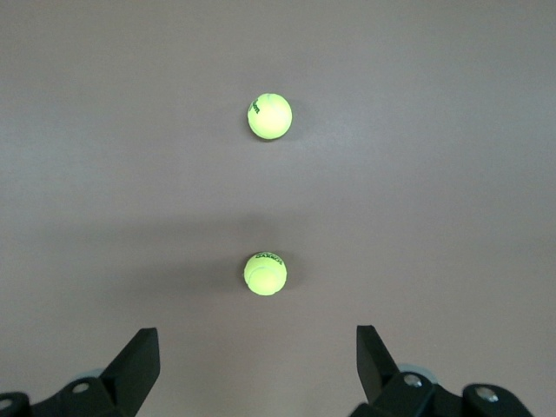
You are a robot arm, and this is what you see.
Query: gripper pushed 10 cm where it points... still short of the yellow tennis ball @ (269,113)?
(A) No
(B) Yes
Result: (B) Yes
